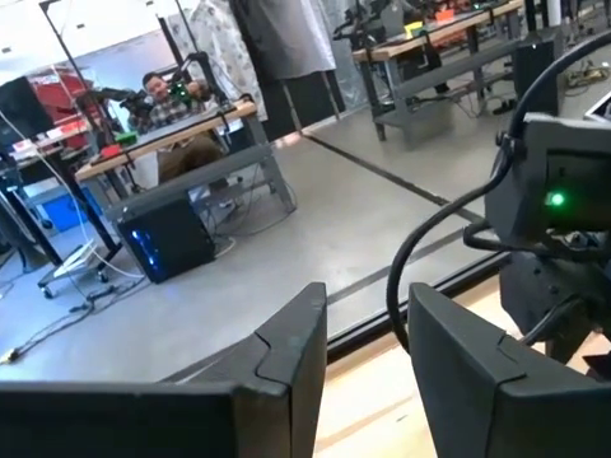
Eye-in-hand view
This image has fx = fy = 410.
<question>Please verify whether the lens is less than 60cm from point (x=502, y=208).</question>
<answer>yep</answer>
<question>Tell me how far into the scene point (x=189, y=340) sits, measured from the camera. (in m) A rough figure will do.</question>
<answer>around 2.23m</answer>
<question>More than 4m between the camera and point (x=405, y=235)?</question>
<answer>nope</answer>
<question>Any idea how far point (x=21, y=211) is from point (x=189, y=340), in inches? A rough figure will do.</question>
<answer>around 85in</answer>
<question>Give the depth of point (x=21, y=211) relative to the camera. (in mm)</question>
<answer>around 3415mm</answer>
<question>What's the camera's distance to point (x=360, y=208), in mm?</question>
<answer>around 2922mm</answer>
